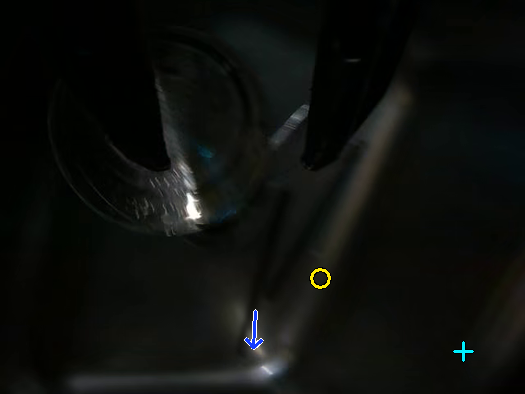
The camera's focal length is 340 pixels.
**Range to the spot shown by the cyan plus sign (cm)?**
The camera is separated from the spot shown by the cyan plus sign by 27.1 centimetres.

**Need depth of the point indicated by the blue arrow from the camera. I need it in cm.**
The distance between the lens and the point indicated by the blue arrow is 42.6 centimetres.

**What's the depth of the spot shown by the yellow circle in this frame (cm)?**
The camera is separated from the spot shown by the yellow circle by 40.7 centimetres.

